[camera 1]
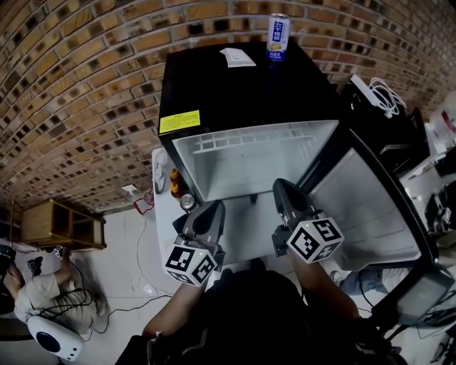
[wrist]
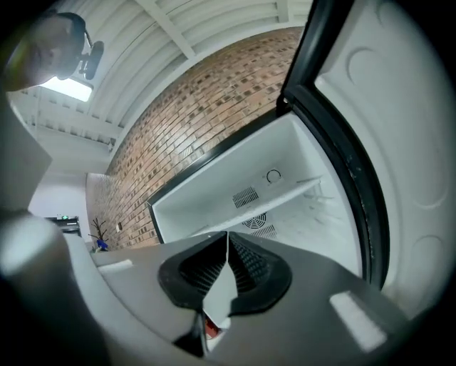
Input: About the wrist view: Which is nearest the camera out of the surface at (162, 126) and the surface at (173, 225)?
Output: surface at (173, 225)
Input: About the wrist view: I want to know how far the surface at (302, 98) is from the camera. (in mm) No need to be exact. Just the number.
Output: 94
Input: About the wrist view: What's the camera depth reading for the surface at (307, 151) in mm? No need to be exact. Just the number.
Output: 152
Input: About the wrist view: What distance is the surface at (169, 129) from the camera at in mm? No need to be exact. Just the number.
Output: 734
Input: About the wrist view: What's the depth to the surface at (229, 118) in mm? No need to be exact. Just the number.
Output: 579
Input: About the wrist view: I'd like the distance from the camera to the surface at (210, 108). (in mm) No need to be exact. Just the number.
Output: 629
